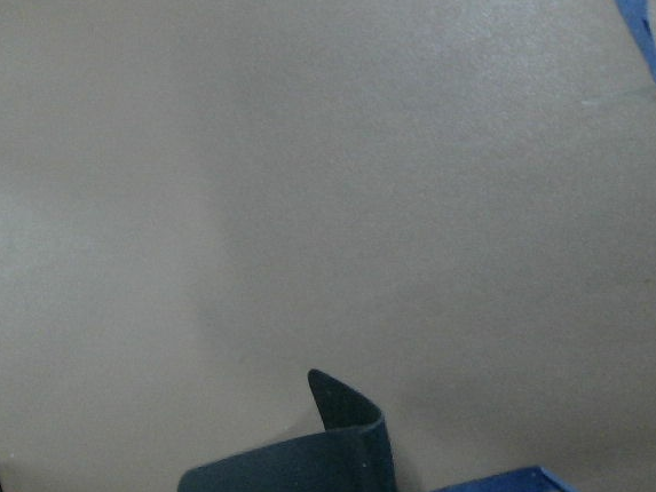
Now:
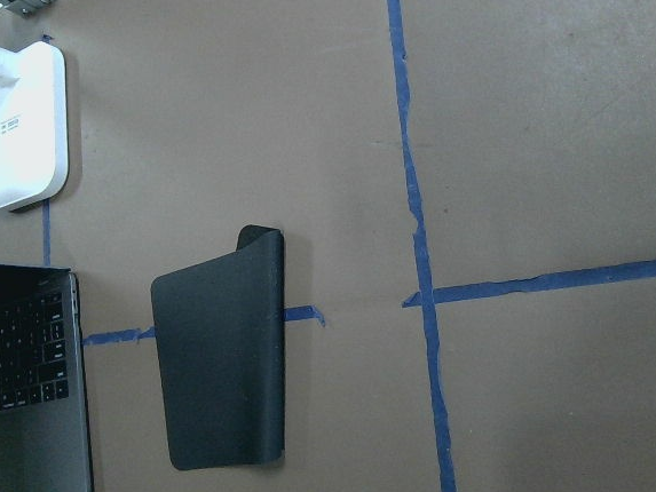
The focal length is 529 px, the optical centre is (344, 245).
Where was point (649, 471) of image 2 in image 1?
out of view
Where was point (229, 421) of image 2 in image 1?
out of view
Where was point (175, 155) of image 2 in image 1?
[147, 211]
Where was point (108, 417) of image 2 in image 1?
out of view
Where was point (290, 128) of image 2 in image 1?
[381, 113]
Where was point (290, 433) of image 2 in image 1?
out of view
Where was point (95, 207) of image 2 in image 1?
[8, 337]
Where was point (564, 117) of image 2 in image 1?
out of view
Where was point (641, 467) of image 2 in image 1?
out of view
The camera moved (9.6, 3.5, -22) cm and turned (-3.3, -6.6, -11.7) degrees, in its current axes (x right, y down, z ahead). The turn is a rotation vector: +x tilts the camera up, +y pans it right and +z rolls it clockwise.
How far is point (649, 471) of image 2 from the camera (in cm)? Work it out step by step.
Same point in image 1: out of view, so can't triangulate
Estimated depth: about 29.8 cm
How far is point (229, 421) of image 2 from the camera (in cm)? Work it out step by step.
Same point in image 1: out of view, so can't triangulate
Estimated depth: about 41.4 cm
